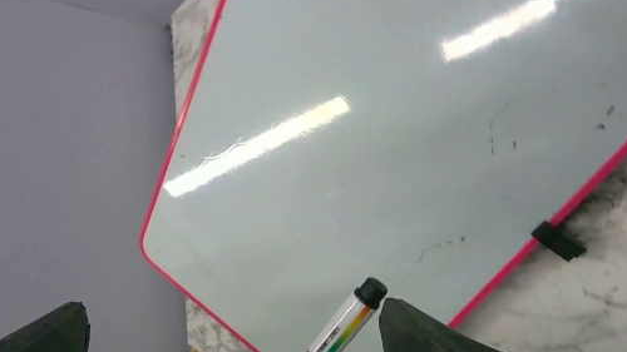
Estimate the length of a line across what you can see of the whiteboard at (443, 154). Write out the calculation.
Real span ≈ 34.6 cm
Opposite edges: (173, 154), (615, 154)
Span in pixels = 615 - 173 = 442 px
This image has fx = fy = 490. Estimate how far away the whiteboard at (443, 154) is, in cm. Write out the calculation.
Depth = focal length · real span / span in pixels = 490 · 34.6 / 442 = 38.4 cm
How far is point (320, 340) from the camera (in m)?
0.182
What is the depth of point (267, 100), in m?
0.402
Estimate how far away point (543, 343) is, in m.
0.360
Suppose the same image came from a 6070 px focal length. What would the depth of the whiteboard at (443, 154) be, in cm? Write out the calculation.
Depth = focal length · real span / span in pixels = 6070 · 34.6 / 442 = 475.2 cm
